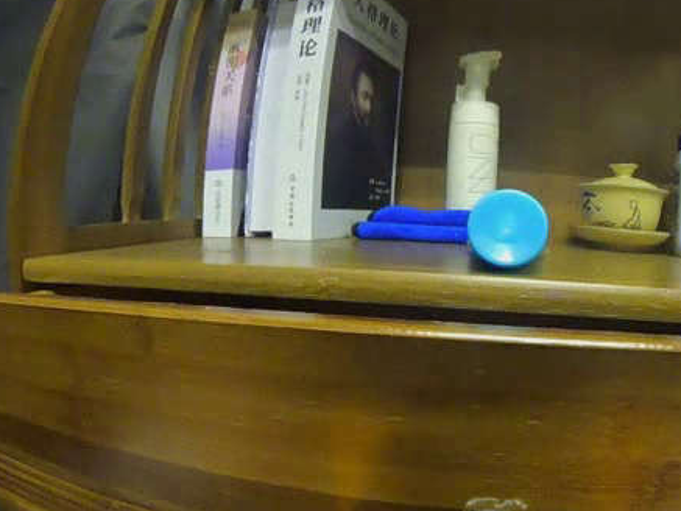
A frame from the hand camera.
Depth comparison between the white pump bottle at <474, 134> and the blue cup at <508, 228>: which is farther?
I think the white pump bottle.
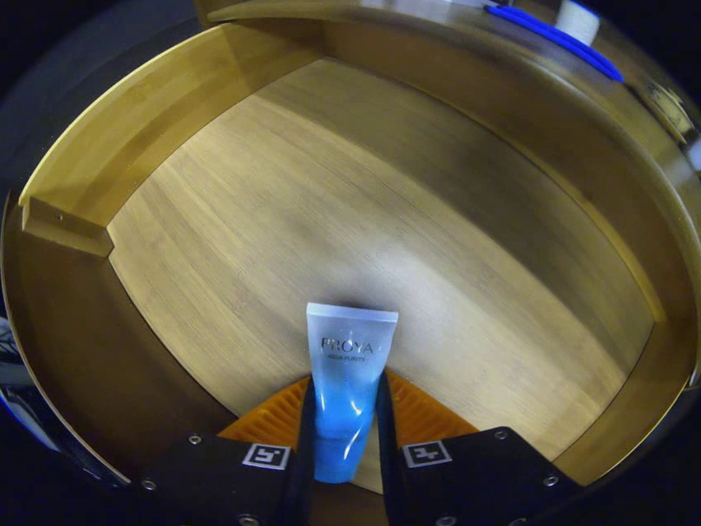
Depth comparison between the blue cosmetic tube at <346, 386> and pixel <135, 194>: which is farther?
I think pixel <135, 194>.
